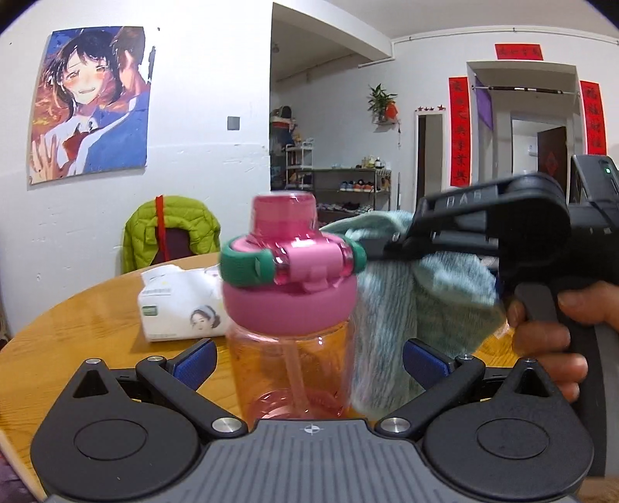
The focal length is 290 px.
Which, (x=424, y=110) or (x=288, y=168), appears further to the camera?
(x=288, y=168)

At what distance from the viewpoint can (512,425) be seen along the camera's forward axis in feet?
0.16

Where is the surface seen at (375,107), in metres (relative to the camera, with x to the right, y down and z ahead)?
(0.644, -1.735, 2.637)

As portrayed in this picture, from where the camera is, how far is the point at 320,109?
3.20m

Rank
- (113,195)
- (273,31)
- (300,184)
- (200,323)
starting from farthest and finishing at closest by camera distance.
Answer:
(300,184) → (273,31) → (113,195) → (200,323)

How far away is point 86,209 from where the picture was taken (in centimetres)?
107.5

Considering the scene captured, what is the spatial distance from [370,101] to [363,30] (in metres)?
0.82

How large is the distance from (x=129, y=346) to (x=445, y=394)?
1.245 ft

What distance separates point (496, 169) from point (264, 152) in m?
2.90

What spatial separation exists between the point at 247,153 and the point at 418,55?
83.76 inches

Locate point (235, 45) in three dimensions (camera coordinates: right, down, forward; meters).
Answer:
(-0.502, -1.434, 1.354)

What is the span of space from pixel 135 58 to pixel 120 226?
93.6cm

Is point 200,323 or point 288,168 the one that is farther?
point 288,168

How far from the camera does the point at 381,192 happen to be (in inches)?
113.30

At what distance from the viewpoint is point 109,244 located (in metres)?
1.20

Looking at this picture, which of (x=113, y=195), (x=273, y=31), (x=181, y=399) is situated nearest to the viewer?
(x=181, y=399)

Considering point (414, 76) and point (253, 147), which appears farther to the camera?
point (414, 76)

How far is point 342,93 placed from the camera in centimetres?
292.3

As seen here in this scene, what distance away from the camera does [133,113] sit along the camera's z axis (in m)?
1.10

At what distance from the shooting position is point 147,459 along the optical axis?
4.3 cm

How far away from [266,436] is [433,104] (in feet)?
9.80

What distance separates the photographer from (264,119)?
1.67 metres

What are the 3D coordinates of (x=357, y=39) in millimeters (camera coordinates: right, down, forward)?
(404, -2176, 2016)
